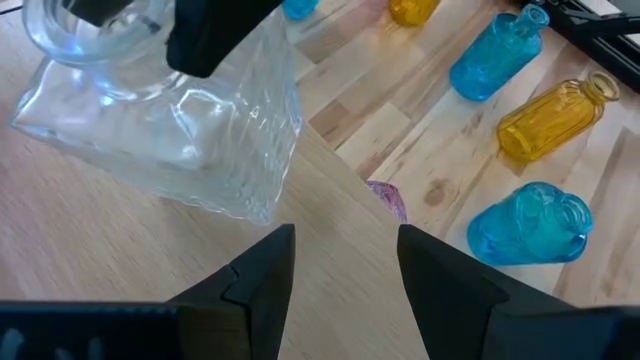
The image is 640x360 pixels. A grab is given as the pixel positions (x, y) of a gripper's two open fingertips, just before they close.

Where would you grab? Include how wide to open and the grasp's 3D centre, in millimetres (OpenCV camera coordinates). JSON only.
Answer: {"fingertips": [[545, 80], [596, 136]], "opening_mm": 75, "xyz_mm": [256, -78, 331]}

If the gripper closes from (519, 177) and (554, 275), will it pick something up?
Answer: Yes

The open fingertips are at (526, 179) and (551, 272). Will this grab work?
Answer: Yes

